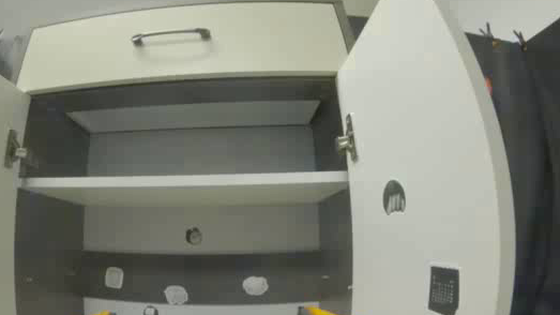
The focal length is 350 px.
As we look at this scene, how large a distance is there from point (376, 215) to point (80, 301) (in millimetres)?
614

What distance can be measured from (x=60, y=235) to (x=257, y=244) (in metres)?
0.389

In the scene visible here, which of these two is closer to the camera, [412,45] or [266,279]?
[412,45]

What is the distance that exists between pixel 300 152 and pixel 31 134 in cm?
52.5

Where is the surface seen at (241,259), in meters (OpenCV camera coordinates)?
(-0.072, 0.232, 0.662)

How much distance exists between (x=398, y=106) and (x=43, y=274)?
1.928 feet

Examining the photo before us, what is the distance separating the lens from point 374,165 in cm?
38.5

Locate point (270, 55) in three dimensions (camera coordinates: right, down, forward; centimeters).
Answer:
(-0.9, -16.4, 47.3)

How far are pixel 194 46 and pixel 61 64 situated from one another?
21.2 cm

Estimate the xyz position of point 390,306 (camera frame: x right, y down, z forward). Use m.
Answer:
(0.122, 0.169, 0.316)

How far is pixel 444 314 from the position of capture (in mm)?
220

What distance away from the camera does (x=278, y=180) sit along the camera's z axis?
1.474ft

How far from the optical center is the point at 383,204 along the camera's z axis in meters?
0.360

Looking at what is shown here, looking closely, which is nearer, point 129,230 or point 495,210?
point 495,210

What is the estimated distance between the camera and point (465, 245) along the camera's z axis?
0.214 m

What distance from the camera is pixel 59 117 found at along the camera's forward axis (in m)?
0.542

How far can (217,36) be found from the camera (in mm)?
474

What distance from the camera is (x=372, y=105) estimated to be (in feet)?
1.244

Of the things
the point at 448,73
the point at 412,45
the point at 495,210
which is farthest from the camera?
the point at 412,45

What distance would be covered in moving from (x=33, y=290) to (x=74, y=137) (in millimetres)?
362

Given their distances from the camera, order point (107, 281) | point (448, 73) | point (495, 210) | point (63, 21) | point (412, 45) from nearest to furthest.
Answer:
point (495, 210)
point (448, 73)
point (412, 45)
point (63, 21)
point (107, 281)

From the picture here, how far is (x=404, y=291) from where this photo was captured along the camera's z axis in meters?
0.293

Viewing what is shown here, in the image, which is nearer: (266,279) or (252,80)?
(252,80)
